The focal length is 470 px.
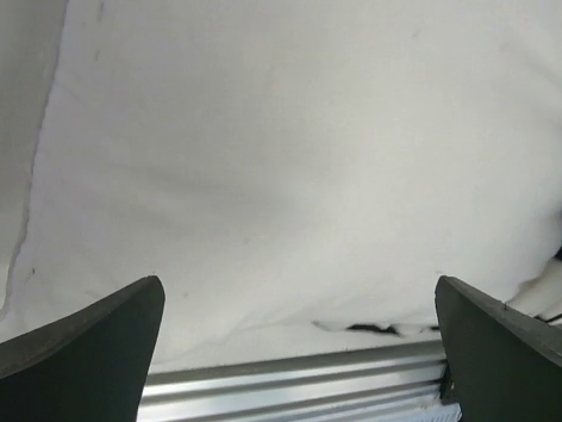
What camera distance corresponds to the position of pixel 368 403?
1.801ft

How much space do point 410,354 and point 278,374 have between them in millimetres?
188

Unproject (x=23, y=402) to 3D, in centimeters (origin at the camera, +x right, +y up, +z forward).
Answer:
(-4.3, -3.2, 7.6)

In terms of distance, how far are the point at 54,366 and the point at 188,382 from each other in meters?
0.358

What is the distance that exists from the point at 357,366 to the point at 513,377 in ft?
1.498

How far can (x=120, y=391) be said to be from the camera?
115mm

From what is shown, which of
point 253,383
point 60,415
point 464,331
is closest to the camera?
point 60,415

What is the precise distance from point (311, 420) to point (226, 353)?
0.153m

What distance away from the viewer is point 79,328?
98 millimetres

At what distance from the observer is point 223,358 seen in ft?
1.419

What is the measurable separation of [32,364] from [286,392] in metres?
0.436

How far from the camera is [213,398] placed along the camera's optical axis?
0.436 m

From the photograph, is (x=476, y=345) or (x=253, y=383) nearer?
(x=476, y=345)

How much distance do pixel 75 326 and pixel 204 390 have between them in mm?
359

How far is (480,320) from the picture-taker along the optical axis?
0.108 m

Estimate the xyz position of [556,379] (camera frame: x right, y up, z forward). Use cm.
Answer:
(4.6, -2.8, 7.5)

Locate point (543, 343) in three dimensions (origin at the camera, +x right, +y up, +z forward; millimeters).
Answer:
(50, -25, 85)

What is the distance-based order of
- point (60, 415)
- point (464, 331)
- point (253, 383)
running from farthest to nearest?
point (253, 383) > point (464, 331) > point (60, 415)

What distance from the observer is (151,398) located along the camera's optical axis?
40.1cm

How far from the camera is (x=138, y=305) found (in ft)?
0.419

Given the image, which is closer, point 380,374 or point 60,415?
point 60,415

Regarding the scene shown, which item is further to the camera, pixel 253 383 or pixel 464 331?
pixel 253 383

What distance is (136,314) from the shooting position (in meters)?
0.126
